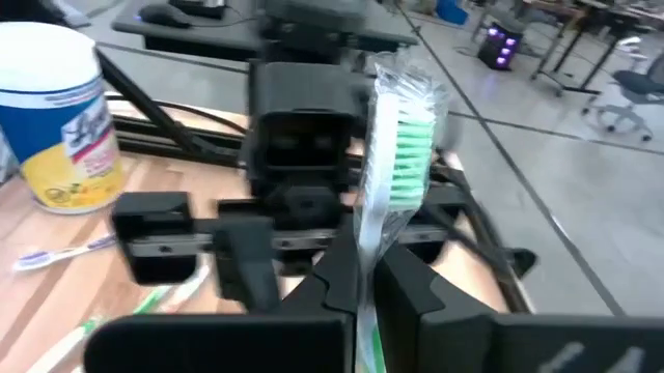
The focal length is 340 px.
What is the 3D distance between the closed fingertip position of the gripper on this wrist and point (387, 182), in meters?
0.032

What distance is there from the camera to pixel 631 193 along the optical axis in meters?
2.720

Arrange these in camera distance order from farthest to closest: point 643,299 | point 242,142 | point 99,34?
point 99,34 → point 643,299 → point 242,142

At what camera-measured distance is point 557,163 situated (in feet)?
9.352

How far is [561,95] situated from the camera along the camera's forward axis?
4.212m

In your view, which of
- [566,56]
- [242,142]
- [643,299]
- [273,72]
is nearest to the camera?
[273,72]

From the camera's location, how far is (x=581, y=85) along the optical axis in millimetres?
4218

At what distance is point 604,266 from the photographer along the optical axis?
196.7 cm

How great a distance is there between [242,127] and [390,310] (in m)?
0.628

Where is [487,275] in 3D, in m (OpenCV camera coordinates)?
(0.243, 0.138, 0.526)

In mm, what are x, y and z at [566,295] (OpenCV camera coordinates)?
(1219, 564, 1730)

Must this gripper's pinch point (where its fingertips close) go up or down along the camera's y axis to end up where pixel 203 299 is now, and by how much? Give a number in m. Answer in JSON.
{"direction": "down", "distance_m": 0.115}

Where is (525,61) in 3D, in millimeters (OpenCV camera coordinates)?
(2897, -1881, 5001)

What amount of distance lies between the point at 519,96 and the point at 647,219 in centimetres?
188.4

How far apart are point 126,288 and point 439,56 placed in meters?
4.646

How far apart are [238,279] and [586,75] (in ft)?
18.804

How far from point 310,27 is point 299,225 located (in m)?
0.114

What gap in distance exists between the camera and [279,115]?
0.522 feet

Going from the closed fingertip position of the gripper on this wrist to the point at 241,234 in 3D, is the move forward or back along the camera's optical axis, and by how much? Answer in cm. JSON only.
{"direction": "forward", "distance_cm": 4.5}

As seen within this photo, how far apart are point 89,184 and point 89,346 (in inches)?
19.07

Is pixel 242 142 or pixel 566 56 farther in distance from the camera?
pixel 566 56

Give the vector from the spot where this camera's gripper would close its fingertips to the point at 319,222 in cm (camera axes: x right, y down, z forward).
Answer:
(-1.8, 0.1, 7.8)

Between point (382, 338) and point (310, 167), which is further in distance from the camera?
point (310, 167)

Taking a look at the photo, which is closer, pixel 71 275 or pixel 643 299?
pixel 71 275

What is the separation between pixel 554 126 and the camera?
11.215 feet

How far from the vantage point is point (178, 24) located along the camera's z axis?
0.820m

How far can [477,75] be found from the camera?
414.0 centimetres
